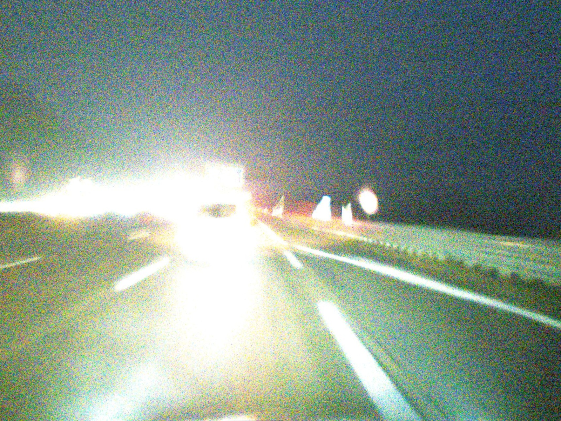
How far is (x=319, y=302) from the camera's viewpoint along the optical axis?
9514mm

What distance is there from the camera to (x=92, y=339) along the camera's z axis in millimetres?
6507

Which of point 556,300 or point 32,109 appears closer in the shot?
point 556,300

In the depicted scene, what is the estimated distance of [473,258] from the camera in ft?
46.9

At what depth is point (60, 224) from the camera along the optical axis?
3083cm

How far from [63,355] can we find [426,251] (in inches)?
585

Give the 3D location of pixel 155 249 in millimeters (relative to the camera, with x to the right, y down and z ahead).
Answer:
(-2937, 866, 13283)

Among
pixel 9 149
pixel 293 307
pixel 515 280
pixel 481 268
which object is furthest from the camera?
pixel 9 149

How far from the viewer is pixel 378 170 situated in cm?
3096

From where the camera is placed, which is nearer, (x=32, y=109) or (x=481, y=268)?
(x=481, y=268)

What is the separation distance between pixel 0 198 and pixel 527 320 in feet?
92.6

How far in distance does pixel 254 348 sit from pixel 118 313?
268 centimetres

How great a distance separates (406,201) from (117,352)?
2621 centimetres

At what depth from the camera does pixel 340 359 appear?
5925 millimetres

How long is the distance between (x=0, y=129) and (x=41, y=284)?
21.8 m

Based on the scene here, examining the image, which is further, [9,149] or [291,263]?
[9,149]

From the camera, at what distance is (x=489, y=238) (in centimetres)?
1369

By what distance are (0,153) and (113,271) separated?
19.8 meters

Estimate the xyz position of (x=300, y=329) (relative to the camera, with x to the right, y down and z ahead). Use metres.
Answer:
(0.26, 1.47, 7.37)

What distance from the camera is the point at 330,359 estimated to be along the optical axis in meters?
5.90

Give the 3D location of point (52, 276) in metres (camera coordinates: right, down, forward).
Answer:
(-4.94, 1.36, 12.16)

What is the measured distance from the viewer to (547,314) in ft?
29.0

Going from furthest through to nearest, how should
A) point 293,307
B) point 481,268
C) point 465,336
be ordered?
1. point 481,268
2. point 293,307
3. point 465,336
